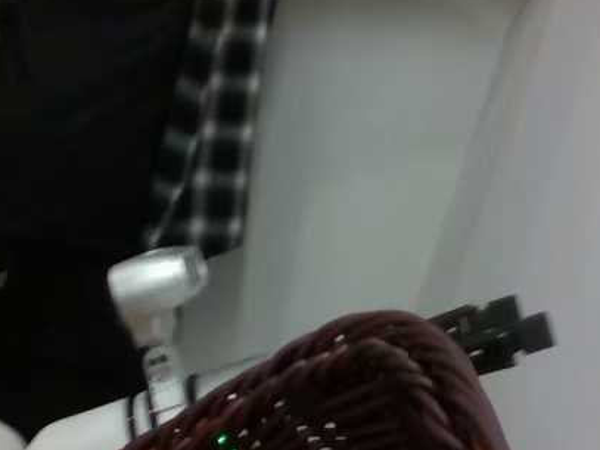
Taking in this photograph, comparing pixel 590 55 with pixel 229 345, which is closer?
pixel 590 55

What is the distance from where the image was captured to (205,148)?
139.4cm

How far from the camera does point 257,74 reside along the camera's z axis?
55.18 inches

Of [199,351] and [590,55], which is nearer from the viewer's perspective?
[590,55]

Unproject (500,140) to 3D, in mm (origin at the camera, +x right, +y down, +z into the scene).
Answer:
(317, -133, 1411)

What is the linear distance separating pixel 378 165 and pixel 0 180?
0.642m

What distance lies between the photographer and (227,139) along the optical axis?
1407 mm

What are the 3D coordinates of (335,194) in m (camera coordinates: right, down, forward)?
(0.064, -0.056, 1.599)

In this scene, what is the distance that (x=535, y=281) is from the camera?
114.0 centimetres

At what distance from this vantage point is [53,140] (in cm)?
128.0

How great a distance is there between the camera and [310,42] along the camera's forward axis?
1.521 m

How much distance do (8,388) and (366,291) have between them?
645mm

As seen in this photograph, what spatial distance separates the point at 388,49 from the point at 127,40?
1.537ft

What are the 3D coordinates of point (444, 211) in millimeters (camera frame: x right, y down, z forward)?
(262, -24, 1614)

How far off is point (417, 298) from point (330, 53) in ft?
1.561

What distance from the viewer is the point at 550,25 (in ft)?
4.303

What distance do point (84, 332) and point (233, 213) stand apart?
0.294m

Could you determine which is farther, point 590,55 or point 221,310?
point 221,310

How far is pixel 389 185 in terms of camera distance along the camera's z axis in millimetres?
1602

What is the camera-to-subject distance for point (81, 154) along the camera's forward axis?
1.295 m

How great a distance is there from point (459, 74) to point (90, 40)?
634mm
